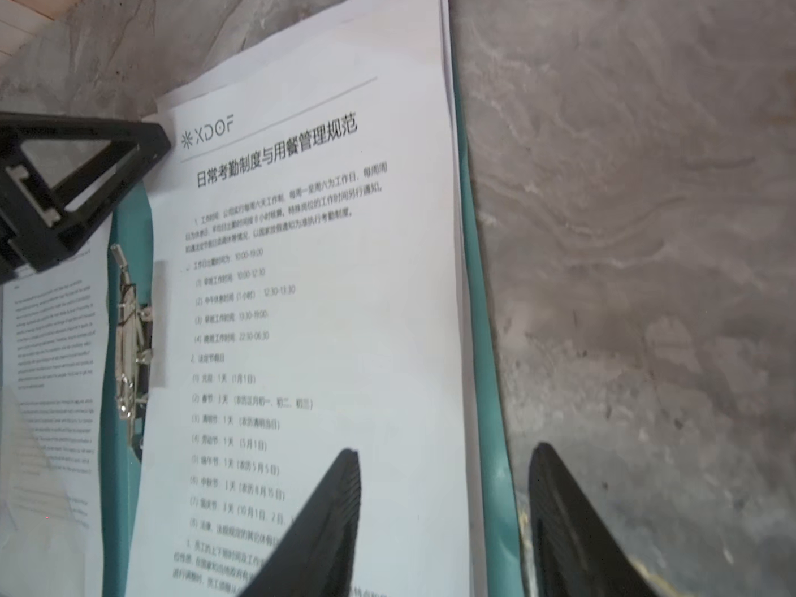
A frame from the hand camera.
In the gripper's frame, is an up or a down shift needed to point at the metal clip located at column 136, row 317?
down
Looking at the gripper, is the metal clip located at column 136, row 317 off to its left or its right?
left
